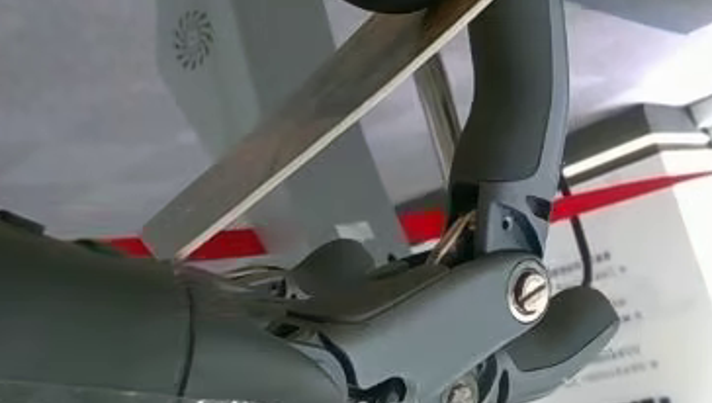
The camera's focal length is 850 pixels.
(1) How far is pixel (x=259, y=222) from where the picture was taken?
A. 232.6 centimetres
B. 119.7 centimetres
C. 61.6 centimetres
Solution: B
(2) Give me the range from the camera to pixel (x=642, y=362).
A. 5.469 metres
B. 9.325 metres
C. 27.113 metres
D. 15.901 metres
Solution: A
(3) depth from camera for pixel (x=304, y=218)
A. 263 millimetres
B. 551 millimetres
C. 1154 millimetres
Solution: C
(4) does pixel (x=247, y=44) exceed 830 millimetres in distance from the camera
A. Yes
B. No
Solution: A
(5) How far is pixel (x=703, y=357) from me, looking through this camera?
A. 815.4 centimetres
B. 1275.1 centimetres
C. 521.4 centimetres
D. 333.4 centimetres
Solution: C
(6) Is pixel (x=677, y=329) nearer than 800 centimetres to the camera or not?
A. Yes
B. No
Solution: A
